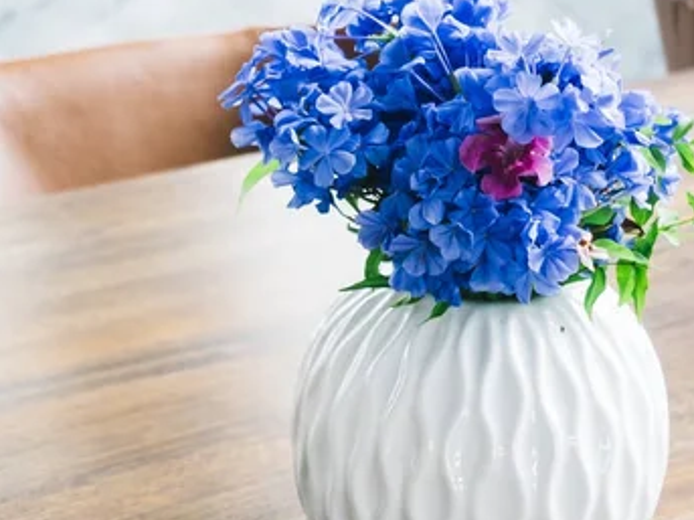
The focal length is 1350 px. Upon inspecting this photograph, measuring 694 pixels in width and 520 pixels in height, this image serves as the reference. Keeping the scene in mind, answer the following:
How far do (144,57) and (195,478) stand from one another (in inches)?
31.6

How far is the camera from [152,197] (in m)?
1.27

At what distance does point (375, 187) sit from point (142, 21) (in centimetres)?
220

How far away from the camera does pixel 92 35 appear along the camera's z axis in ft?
8.67

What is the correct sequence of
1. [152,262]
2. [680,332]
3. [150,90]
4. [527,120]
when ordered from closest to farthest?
[527,120]
[680,332]
[152,262]
[150,90]

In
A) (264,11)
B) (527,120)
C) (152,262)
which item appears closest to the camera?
(527,120)

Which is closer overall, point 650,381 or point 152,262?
point 650,381

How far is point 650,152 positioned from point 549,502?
0.51ft

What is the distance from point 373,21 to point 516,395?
0.17 m

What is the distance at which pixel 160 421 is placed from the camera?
0.85 metres

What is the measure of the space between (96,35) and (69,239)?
1.56m

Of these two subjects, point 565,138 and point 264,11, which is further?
point 264,11

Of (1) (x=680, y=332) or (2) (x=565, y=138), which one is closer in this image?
(2) (x=565, y=138)

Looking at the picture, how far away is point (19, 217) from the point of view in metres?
1.22

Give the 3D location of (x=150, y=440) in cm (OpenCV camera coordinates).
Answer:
(-12, 11, 82)

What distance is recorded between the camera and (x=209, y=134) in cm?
152

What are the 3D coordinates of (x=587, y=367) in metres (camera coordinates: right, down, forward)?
(0.10, 0.05, 0.58)

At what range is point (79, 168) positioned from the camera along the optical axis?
1471mm

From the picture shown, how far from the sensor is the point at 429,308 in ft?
1.95

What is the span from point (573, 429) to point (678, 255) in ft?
1.80

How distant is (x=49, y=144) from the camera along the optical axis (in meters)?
1.45

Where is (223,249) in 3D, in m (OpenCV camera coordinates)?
(-0.10, -0.01, 1.14)

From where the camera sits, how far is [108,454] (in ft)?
2.66
